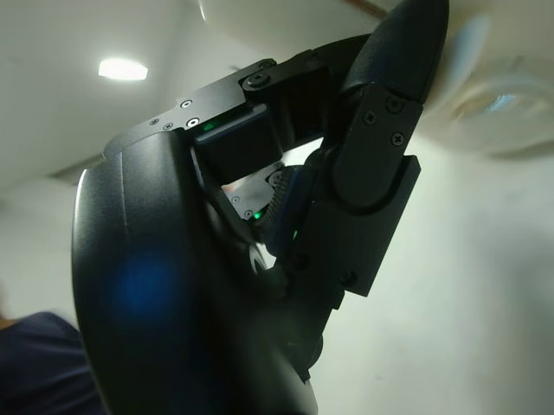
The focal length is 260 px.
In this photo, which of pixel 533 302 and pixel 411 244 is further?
pixel 411 244

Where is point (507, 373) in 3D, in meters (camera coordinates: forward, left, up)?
(0.093, -0.090, -0.065)

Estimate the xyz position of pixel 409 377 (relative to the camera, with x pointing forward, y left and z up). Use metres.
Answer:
(0.128, -0.070, -0.089)

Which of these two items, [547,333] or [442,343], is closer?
[547,333]

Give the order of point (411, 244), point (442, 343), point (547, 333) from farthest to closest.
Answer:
point (411, 244) → point (442, 343) → point (547, 333)

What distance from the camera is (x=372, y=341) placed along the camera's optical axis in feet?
0.515

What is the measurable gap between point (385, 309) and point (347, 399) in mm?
61

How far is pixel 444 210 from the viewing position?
0.474 ft

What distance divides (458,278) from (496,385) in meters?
0.044

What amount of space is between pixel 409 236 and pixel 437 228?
0.76 inches

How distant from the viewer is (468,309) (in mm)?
115

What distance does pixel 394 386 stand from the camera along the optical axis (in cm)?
13.4

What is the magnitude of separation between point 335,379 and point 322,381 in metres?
0.015

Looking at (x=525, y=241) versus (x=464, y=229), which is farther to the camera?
(x=464, y=229)

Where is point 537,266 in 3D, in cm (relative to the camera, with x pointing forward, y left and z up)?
(9.7, -10.4, -2.6)

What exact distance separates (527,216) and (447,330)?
0.062 metres

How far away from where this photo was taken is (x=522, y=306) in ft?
0.318

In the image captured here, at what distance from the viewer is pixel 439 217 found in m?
0.147

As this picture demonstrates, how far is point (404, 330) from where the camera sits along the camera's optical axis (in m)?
0.141

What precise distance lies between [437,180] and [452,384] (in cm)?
10.6

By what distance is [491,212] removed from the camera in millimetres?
121

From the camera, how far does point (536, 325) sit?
91 millimetres

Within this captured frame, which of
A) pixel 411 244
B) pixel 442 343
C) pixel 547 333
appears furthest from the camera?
pixel 411 244
